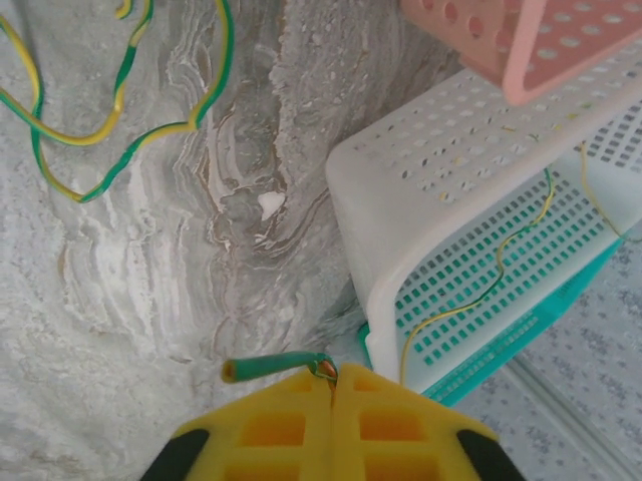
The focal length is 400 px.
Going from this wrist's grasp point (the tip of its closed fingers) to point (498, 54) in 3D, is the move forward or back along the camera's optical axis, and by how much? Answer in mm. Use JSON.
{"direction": "forward", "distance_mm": 53}

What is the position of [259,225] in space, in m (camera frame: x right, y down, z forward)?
(-0.042, -0.010, 0.250)

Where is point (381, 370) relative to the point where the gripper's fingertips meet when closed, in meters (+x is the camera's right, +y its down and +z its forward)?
(0.031, 0.040, 0.136)

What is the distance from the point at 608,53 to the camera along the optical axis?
17.3 centimetres

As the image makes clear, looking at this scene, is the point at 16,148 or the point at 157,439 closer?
the point at 16,148

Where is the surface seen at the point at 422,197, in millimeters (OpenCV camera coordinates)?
(40, -18, 163)

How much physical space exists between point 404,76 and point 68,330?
242mm

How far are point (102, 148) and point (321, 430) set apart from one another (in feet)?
0.502

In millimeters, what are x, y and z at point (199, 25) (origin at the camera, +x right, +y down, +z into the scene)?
(-50, -85, 153)

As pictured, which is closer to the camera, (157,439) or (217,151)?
(217,151)

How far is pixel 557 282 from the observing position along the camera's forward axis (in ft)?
1.264

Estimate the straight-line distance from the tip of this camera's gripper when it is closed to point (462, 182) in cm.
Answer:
10.2

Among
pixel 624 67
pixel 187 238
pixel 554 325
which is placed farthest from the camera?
pixel 554 325

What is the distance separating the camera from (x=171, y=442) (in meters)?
0.060

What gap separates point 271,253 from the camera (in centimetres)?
27.5

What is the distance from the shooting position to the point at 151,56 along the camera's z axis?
0.495 feet

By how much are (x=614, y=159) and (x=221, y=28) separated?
409 millimetres

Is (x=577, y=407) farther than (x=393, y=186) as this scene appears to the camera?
Yes

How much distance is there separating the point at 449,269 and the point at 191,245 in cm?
26.4

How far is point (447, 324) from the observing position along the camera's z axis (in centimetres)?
37.3

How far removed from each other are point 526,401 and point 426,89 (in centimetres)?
75.9

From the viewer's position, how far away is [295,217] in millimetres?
264

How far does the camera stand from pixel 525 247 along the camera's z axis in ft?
1.312

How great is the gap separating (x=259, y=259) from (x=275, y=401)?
20.3 cm

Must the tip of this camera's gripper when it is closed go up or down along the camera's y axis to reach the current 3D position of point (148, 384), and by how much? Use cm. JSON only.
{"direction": "down", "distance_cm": 7.4}

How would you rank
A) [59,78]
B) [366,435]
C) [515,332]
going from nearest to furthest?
1. [366,435]
2. [59,78]
3. [515,332]

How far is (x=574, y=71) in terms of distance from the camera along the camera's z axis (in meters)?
0.170
